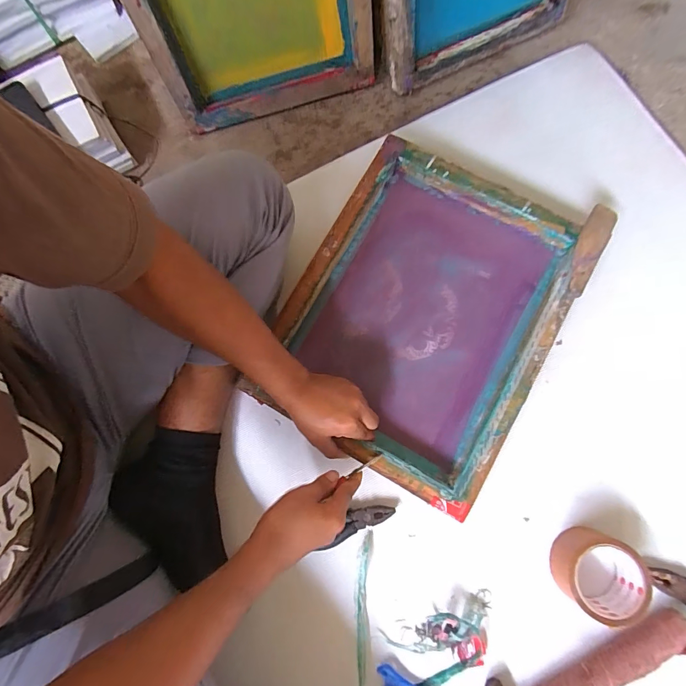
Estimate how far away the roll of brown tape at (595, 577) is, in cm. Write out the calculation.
Opposite edges: (556, 537), (646, 611)
True size ≈ 14.9 cm
Apparent size = sqrt((646 - 556)^2 + (611 - 537)^2) = 117 px
Focal length ≈ 360 px
Distance from the camera = focal length * true size / apparent size = 360 * 14.9 / 117 = 45.8 cm
